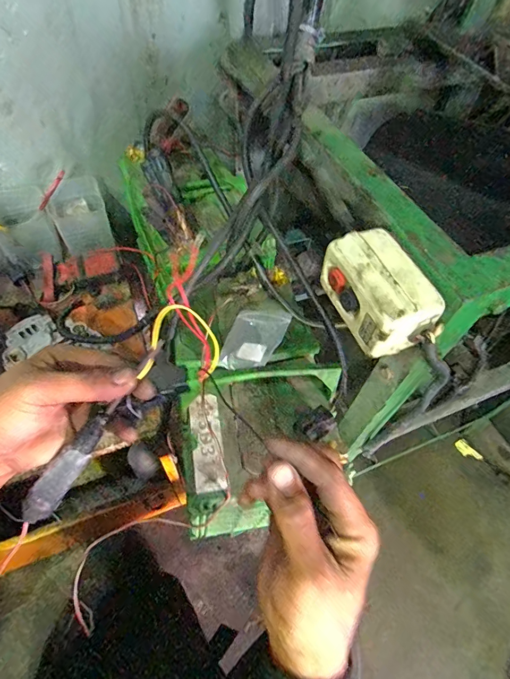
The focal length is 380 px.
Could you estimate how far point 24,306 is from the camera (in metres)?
0.608

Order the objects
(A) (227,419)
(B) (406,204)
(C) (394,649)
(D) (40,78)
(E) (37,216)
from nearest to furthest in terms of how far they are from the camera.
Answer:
(B) (406,204) → (A) (227,419) → (D) (40,78) → (E) (37,216) → (C) (394,649)

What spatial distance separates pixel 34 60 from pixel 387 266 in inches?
23.43

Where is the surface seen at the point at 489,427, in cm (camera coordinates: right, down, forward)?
(65.3, 24.5, 104.7)

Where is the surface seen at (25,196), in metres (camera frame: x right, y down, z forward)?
(-0.402, -0.251, 0.657)

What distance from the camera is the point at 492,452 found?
1031mm

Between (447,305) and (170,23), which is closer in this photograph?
(447,305)

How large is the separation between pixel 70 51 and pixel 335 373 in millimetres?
600

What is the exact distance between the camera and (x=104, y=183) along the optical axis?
689 mm

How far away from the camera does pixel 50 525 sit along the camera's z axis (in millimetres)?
695

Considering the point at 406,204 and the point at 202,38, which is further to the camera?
the point at 202,38

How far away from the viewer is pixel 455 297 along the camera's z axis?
291mm

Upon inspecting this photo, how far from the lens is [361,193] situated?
0.364 m

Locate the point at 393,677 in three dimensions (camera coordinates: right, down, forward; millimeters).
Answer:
(276, 674, 748)

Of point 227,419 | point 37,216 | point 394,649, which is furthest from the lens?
point 394,649

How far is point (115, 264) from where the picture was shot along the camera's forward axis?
2.150ft

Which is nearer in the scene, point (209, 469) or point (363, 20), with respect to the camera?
point (209, 469)

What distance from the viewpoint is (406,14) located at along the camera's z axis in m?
0.676

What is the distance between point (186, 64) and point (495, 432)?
3.749 ft

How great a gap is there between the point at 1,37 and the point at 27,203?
23.6 centimetres

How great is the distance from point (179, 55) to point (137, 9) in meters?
0.081

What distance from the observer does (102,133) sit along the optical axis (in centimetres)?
64.0

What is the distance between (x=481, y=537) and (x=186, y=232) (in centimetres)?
101.2
